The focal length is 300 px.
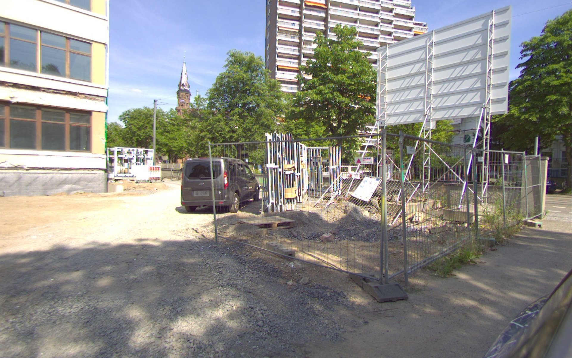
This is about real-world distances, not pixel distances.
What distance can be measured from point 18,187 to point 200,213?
13.6 meters

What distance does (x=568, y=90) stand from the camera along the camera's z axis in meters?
21.5

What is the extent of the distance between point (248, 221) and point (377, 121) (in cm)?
921

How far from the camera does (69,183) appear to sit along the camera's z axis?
17.8 meters

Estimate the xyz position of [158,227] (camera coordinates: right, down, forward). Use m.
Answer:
(-3.09, 1.25, 7.38)

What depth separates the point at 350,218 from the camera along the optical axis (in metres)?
7.85

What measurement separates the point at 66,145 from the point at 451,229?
807 inches

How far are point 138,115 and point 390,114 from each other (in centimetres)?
5003

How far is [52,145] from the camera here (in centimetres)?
1751

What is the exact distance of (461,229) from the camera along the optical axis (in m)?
7.03

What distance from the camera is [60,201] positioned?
448 inches

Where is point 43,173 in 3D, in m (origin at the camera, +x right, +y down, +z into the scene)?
(-13.78, -0.12, 17.07)

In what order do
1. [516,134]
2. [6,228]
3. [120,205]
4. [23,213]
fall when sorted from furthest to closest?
[516,134], [120,205], [23,213], [6,228]

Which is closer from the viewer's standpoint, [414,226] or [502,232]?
[502,232]

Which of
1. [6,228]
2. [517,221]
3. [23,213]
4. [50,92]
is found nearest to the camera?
[6,228]

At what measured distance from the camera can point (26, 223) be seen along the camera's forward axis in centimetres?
772

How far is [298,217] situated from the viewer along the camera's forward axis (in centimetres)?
763

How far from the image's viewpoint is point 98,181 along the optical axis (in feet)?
61.7

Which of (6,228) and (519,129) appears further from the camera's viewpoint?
(519,129)

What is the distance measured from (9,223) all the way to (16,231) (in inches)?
51.6

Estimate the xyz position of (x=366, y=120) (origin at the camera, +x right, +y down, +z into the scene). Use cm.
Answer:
(516, -321, 1809)

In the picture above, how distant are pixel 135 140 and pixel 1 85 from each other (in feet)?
126

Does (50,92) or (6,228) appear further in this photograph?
(50,92)
